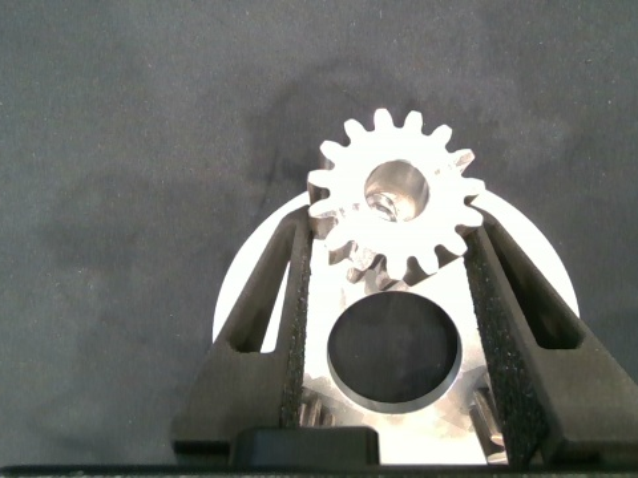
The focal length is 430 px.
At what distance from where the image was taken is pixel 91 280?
0.174 metres

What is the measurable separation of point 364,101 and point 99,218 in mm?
109

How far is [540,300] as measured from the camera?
8.5cm

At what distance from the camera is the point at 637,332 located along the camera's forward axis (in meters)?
0.155

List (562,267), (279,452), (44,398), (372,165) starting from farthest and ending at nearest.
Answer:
(44,398) > (562,267) > (372,165) > (279,452)

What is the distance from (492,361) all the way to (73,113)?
0.161 m

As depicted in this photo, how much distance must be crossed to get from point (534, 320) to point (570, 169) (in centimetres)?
8.5

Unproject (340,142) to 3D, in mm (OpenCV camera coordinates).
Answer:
(8, -34, 153)

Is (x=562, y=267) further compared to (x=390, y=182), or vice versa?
(x=562, y=267)

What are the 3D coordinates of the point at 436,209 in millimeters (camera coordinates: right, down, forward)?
(27, -7, 97)

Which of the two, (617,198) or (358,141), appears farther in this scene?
(617,198)

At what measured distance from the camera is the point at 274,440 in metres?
0.062

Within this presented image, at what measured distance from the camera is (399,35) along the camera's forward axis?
0.471ft

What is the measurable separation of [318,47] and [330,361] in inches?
4.55

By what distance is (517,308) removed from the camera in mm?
81

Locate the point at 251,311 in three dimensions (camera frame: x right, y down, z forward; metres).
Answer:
(-0.013, 0.014, 0.085)

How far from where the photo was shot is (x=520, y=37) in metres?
0.139

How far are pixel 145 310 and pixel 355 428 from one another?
13.4cm

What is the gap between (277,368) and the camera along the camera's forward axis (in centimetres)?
7.4

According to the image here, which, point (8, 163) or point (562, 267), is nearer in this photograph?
point (562, 267)

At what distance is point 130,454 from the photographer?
19.0 centimetres

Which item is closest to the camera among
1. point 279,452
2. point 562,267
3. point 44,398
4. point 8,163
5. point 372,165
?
point 279,452

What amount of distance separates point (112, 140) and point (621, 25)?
180 millimetres
